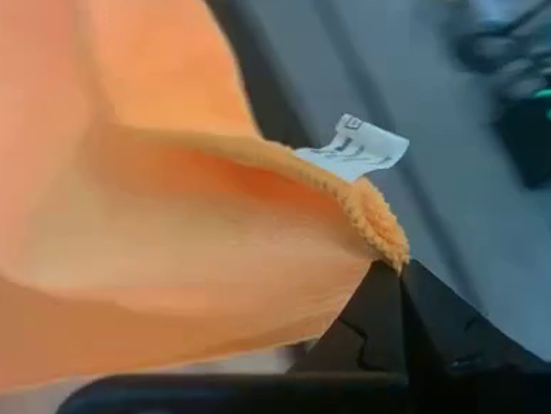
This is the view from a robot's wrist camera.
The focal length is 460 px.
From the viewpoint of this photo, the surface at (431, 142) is 214 cm away.
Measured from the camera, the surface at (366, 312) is 8 cm away.
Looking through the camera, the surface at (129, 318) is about 20 cm away.
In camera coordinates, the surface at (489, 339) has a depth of 6 cm.
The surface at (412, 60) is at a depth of 235 cm.
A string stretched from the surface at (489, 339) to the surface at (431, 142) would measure 222 cm.
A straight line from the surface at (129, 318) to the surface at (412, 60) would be 243 cm long.
